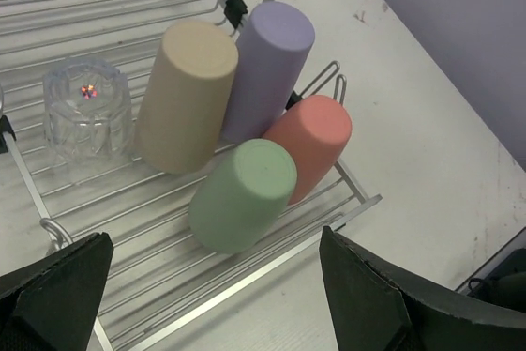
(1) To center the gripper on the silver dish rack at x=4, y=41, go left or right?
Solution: Left
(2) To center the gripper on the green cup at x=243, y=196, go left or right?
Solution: Right
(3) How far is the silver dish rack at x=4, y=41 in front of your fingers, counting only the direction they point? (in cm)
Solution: 34.2 cm
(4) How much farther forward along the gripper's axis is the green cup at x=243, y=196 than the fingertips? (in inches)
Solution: 3.9 in
